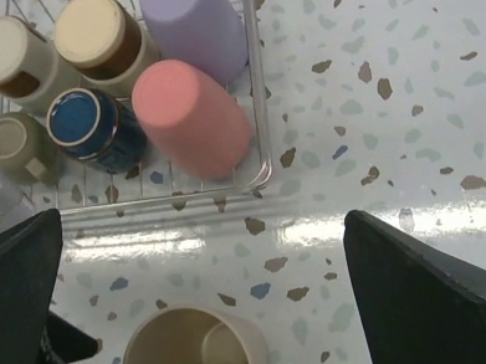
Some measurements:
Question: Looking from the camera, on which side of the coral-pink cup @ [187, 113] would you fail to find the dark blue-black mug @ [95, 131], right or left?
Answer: right

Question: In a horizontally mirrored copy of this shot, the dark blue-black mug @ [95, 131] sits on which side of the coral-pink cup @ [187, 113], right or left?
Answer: right

